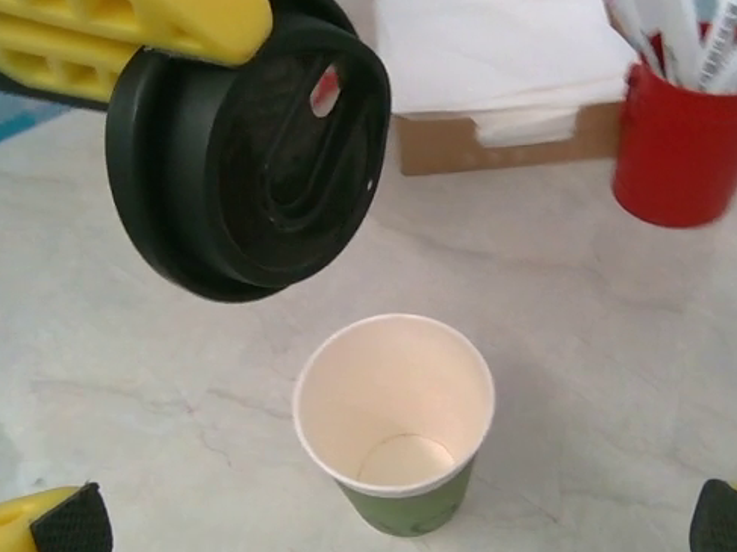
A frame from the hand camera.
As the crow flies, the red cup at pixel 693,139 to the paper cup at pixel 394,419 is 271mm.
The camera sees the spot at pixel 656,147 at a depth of 410mm.
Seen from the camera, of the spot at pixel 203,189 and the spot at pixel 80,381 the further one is the spot at pixel 80,381.
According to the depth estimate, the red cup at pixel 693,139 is 389mm from the camera.
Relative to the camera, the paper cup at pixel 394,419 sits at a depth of 346mm.
